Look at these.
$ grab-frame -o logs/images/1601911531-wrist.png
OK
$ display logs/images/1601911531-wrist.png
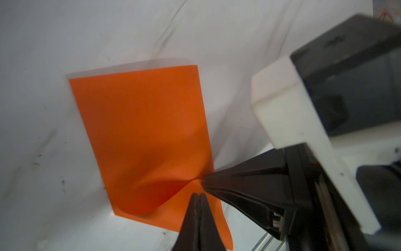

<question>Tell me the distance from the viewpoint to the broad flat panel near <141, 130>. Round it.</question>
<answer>Around 12 cm</answer>
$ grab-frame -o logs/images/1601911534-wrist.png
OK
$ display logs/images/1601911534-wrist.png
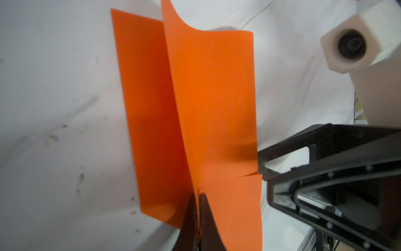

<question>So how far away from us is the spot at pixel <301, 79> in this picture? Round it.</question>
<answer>Around 20 cm</answer>
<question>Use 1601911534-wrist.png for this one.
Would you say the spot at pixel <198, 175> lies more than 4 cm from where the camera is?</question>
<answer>Yes</answer>
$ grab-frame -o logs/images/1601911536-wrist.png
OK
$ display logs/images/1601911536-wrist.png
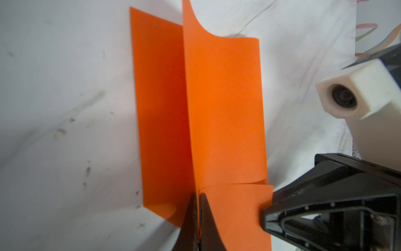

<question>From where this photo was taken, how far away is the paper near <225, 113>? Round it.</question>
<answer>Around 11 cm</answer>
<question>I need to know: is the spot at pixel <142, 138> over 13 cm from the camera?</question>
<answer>No</answer>
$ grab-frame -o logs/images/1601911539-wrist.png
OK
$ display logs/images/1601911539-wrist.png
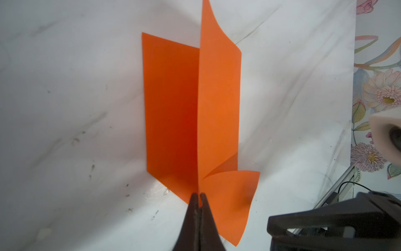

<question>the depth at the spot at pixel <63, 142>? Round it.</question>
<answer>Around 8 cm</answer>
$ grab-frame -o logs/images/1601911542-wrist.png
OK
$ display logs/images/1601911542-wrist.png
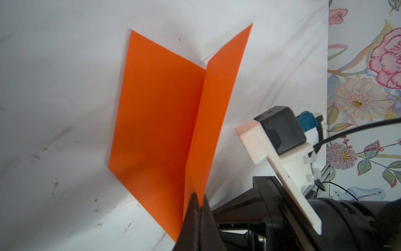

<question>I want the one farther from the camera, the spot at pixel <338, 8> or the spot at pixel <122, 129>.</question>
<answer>The spot at pixel <338, 8></answer>
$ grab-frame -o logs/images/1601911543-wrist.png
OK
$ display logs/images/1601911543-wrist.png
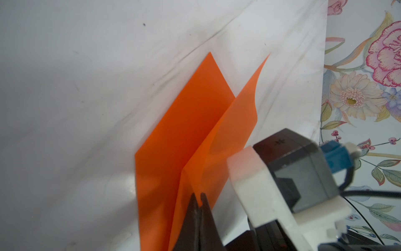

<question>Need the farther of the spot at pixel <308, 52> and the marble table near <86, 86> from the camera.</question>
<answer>The spot at pixel <308, 52></answer>
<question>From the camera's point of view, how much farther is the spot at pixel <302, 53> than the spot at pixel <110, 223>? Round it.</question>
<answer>Around 20 cm</answer>
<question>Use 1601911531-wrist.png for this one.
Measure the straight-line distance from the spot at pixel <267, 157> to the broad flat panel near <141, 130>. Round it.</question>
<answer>Around 11 cm</answer>
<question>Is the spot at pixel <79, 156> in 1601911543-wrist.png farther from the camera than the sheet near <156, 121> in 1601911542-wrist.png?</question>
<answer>No</answer>
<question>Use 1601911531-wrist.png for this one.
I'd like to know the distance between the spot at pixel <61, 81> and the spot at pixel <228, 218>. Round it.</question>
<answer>Around 20 cm</answer>
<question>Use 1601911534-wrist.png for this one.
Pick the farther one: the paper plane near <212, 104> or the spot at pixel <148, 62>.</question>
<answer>The paper plane near <212, 104></answer>
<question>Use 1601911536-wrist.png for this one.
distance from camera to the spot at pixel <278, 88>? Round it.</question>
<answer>Around 16 cm</answer>
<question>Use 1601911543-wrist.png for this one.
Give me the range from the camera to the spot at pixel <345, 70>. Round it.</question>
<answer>Around 44 cm</answer>
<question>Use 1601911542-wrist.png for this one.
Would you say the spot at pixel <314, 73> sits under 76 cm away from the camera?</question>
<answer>Yes</answer>
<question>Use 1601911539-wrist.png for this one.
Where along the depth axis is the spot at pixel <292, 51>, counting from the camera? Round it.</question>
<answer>Around 22 cm</answer>
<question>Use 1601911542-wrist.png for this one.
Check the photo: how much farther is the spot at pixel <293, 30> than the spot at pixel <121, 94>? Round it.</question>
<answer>Around 18 cm</answer>
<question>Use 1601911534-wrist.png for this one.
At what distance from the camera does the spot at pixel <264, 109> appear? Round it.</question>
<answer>Around 14 cm</answer>
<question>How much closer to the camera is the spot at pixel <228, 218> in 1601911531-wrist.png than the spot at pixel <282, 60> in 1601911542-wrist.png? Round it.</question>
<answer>9 cm</answer>
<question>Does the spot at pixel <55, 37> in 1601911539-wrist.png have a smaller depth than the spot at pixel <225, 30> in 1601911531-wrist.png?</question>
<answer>Yes</answer>
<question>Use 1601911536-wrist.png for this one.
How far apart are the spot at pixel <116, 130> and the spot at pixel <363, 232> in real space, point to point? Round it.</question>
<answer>Around 16 cm</answer>
